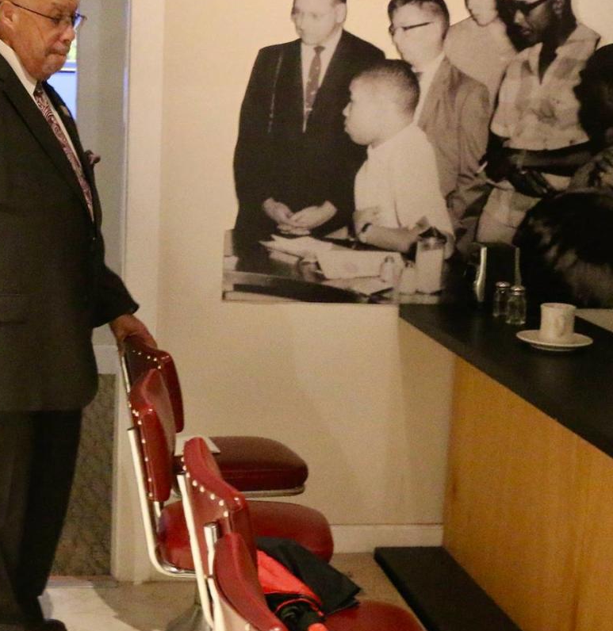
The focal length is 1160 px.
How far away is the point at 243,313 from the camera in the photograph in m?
3.37

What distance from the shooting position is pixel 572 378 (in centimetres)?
257

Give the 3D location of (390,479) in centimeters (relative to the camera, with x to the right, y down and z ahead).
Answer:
(26, 50, 355)

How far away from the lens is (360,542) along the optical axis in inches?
141

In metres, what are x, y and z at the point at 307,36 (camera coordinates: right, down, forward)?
(0.00, -0.78, 3.24)

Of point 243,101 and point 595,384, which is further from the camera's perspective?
point 243,101

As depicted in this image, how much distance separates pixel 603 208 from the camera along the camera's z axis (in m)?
3.44

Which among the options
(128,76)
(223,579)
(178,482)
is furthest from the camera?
(128,76)

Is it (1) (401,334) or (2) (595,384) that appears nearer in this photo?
(2) (595,384)

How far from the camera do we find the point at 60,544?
3.63m

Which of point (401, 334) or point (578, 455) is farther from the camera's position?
point (401, 334)

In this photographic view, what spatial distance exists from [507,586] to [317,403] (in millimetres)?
763

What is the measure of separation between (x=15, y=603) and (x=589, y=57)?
2.17 metres

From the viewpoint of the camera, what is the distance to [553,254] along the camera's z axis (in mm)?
3447

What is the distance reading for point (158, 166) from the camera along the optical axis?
321cm

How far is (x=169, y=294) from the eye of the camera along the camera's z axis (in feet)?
10.9

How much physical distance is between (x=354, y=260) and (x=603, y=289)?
757 millimetres

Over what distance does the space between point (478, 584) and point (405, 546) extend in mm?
333

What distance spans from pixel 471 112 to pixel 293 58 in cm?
54

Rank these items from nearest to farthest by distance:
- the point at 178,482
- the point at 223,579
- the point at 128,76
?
the point at 223,579, the point at 178,482, the point at 128,76

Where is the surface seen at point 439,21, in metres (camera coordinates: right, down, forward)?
(0.38, -0.83, 3.29)

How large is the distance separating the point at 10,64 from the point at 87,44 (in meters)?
2.99

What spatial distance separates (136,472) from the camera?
235 centimetres
